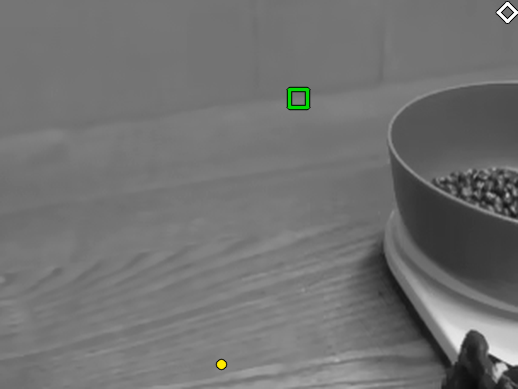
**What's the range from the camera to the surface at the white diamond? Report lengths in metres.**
0.662 metres

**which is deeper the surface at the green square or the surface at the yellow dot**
the surface at the green square

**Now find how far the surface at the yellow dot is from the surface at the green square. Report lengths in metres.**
0.382 metres

